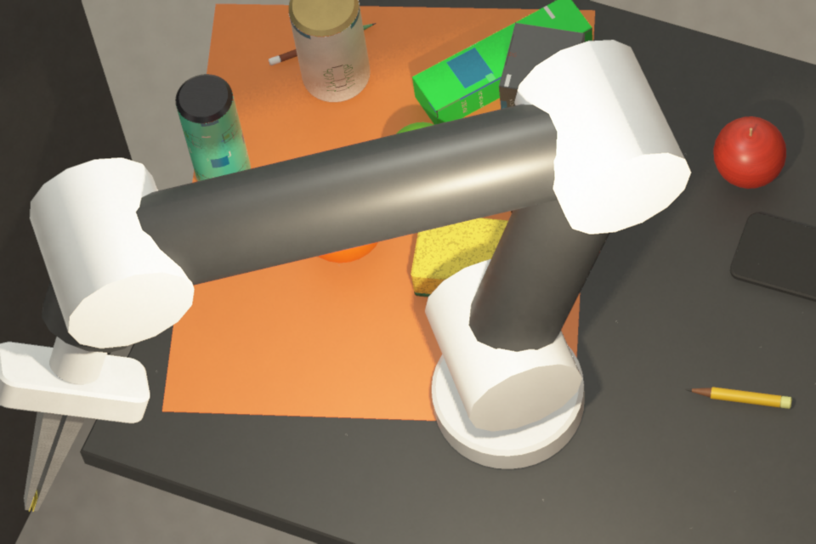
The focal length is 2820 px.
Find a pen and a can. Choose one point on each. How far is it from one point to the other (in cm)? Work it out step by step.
Pen: pixel (744, 397), depth ≈ 251.5 cm
Can: pixel (212, 127), depth ≈ 256.6 cm
Gap in the image plane ≈ 53.6 cm
Depth gap = 256.6 - 251.5 = 5.1 cm
Straight-line distance = √(gap in the image plane² + depth gap²) = √(53.6² + 5.1²) = 53.8 cm
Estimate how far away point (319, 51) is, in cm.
263.1
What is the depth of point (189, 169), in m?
3.733
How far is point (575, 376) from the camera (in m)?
2.415
